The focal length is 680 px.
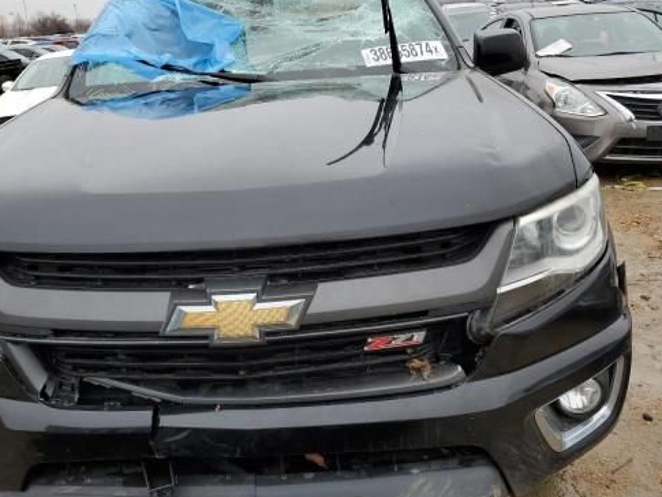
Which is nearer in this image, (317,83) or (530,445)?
(530,445)

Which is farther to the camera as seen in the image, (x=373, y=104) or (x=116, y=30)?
(x=116, y=30)

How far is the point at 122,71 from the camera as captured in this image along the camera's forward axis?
263 cm

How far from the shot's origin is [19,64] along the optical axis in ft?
68.0

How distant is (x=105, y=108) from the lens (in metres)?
2.28

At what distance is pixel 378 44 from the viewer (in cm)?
268

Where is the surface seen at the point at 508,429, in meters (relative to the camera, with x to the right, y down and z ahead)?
(0.40, 0.41, 1.57)

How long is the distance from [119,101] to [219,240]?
117cm

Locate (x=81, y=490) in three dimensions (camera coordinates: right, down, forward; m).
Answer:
(-0.58, 0.57, 1.57)

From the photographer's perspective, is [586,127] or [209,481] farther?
[586,127]

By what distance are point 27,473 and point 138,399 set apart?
335 mm

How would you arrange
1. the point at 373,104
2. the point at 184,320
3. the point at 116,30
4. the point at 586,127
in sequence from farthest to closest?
the point at 586,127, the point at 116,30, the point at 373,104, the point at 184,320

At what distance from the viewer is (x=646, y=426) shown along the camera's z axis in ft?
8.91

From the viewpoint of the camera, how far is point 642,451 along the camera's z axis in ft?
8.43

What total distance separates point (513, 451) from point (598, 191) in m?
0.69

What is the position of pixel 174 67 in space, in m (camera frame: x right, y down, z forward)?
(-0.60, -0.70, 2.59)

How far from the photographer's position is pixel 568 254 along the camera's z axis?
5.46 ft

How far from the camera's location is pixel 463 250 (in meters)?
1.56

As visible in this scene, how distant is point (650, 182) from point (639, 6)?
7.30m

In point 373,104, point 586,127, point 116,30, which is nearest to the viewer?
point 373,104

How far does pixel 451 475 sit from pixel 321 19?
205 cm

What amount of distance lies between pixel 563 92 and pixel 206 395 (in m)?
5.62

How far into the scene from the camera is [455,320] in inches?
60.6
